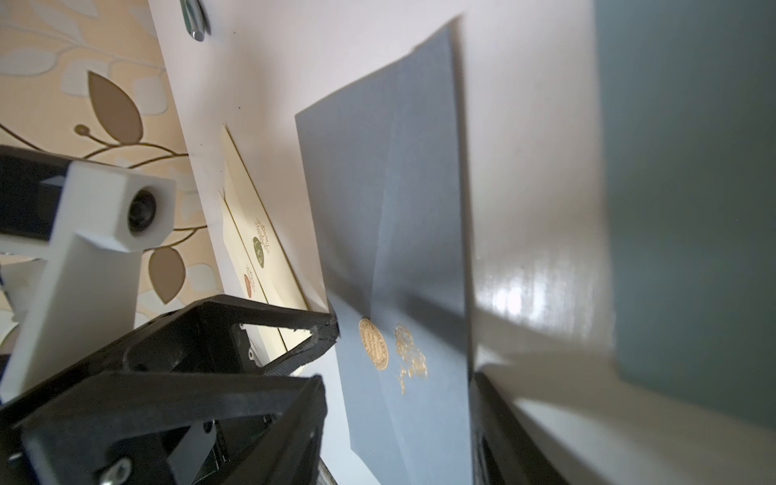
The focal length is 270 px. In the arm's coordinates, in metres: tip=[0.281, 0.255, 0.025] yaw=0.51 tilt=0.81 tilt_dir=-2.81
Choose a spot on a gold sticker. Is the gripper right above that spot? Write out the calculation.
Gold sticker: pixel (410, 354)
Going straight down, the gripper lands at: (432, 362)
Offset right in the image ≈ -0.011 m
Offset up in the image ≈ -0.004 m
Image right, in the arm's axes = (cos(yaw), sin(yaw)) = (cos(0.51), sin(0.51)) = (0.873, 0.488)
Image up, in the arm's axes = (-sin(yaw), cos(yaw)) = (-0.488, 0.873)
Move = offset right · image right + offset up · image up = -0.011 · (0.873, 0.488) + (-0.004) · (-0.488, 0.873) = (-0.008, -0.009) m
Target = tip + move = (0.281, 0.255) + (-0.008, -0.009) = (0.273, 0.246) m
Length of the move = √((-0.008)² + (-0.009)²) = 0.012 m
Lined up (within 0.02 m)? 0.012 < 0.02, so yes
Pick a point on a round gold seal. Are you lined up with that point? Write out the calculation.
Round gold seal: pixel (373, 340)
Going straight down, the gripper lands at: (432, 362)
Offset right in the image ≈ -0.038 m
Offset up in the image ≈ -0.013 m (measured in the arm's xy plane; from this camera angle, the point appears above the landing spot)
Image right, in the arm's axes = (cos(yaw), sin(yaw)) = (cos(0.51), sin(0.51)) = (0.873, 0.488)
Image up, in the arm's axes = (-sin(yaw), cos(yaw)) = (-0.488, 0.873)
Move = offset right · image right + offset up · image up = -0.038 · (0.873, 0.488) + (-0.013) · (-0.488, 0.873) = (-0.027, -0.030) m
Target = tip + move = (0.281, 0.255) + (-0.027, -0.030) = (0.254, 0.225) m
Length of the move = √((-0.027)² + (-0.030)²) = 0.040 m
Lined up (within 0.02 m)? 0.040 ≥ 0.02, so no
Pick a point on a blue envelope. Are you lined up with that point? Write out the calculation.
Blue envelope: pixel (378, 133)
Going straight down, the gripper lands at: (432, 362)
Offset right in the image ≈ -0.026 m
Offset up in the image ≈ 0.080 m
Image right, in the arm's axes = (cos(yaw), sin(yaw)) = (cos(0.51), sin(0.51)) = (0.873, 0.488)
Image up, in the arm's axes = (-sin(yaw), cos(yaw)) = (-0.488, 0.873)
Move = offset right · image right + offset up · image up = -0.026 · (0.873, 0.488) + 0.080 · (-0.488, 0.873) = (-0.062, 0.057) m
Target = tip + move = (0.281, 0.255) + (-0.062, 0.057) = (0.219, 0.312) m
Length of the move = √((-0.062)² + 0.057²) = 0.084 m
Lined up (within 0.02 m)? 0.084 ≥ 0.02, so no
